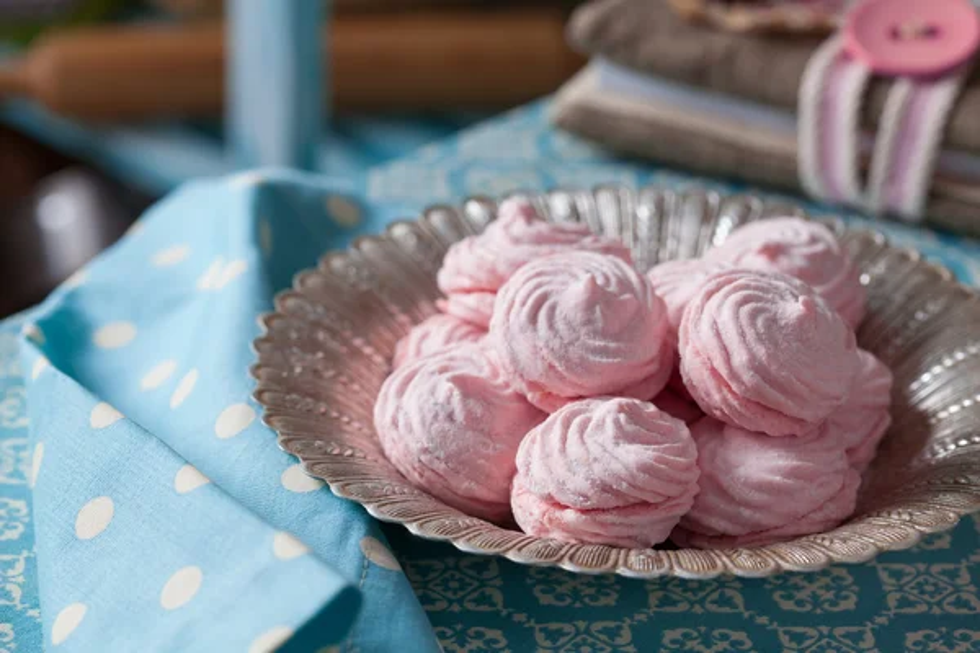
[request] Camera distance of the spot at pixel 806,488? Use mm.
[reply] Around 523 mm.
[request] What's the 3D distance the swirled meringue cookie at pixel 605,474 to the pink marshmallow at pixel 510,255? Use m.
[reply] Around 0.094 m.
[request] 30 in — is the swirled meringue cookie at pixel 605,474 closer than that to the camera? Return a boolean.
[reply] True
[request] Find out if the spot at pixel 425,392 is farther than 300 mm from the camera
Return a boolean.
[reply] True
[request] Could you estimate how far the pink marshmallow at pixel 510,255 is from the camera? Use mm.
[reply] Around 574 mm.
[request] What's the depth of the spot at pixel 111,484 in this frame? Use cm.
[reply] Around 54.4 cm.
